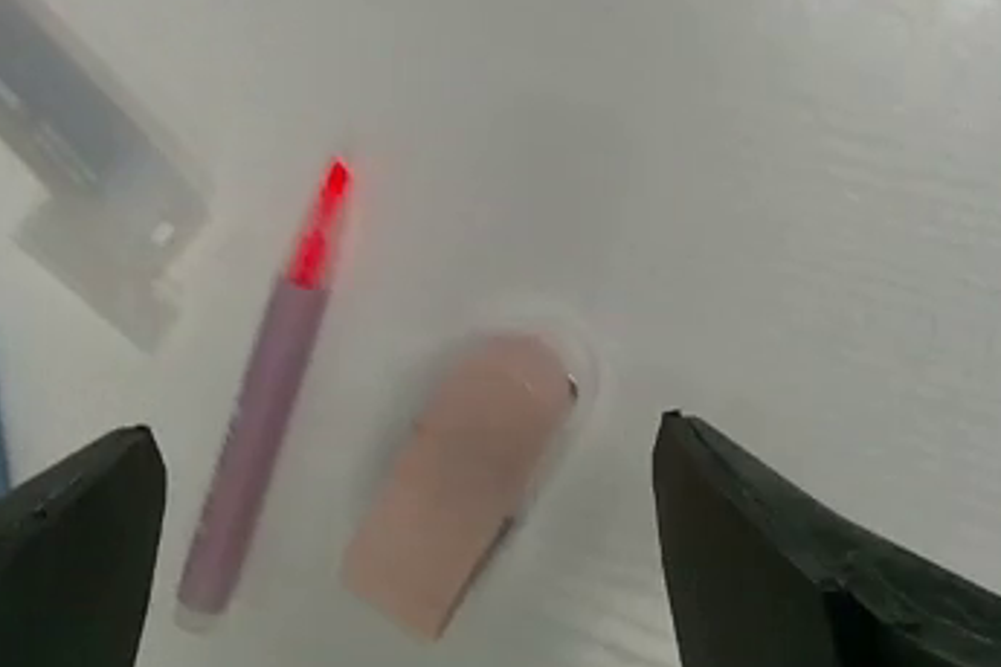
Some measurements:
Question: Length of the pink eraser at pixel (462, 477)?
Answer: About 6.1 cm, I think.

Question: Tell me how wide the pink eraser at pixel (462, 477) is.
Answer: Approximately 2.3 cm.

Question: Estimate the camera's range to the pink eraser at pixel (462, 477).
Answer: That's 20.1 cm.

